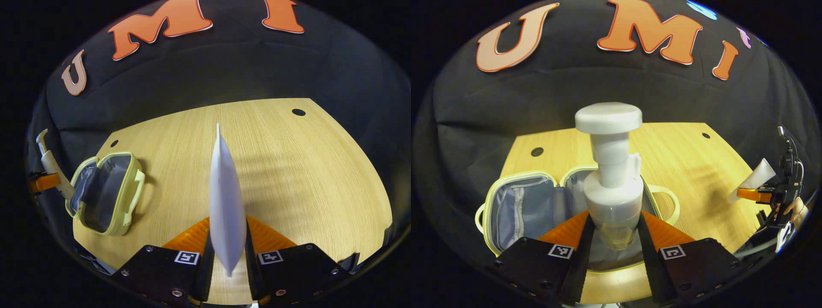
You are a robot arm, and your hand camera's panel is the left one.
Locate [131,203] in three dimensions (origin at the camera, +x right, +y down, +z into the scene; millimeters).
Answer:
(-185, 131, 280)

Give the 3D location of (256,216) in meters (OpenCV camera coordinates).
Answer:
(0.093, 0.137, 0.224)

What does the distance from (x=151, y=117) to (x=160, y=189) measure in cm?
42.1

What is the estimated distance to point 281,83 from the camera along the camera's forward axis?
1.339 feet

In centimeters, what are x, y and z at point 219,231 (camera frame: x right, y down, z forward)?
(0.8, 6.6, 8.8)

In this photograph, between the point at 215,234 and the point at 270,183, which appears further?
the point at 270,183

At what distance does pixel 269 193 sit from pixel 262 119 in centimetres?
28.8

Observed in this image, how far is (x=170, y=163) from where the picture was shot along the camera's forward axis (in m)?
0.393

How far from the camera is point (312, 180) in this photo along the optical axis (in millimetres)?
231

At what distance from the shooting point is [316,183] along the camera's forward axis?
0.224 meters

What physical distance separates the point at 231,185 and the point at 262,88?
19.91 inches

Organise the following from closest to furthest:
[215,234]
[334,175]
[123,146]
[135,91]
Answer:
[215,234] → [334,175] → [135,91] → [123,146]

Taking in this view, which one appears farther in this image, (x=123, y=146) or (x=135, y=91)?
(x=123, y=146)

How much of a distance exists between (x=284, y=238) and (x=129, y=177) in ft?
1.156

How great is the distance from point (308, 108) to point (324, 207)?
17.41 inches

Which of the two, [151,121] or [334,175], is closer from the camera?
[334,175]

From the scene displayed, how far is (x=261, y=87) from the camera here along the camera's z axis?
1.446ft

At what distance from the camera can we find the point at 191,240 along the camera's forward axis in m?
0.090

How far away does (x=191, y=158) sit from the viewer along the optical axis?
1.265 ft

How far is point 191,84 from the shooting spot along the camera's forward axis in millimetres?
448

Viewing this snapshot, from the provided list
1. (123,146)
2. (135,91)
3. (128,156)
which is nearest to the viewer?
(128,156)

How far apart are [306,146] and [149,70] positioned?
58.4 cm

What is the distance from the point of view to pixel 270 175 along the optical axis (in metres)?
0.278
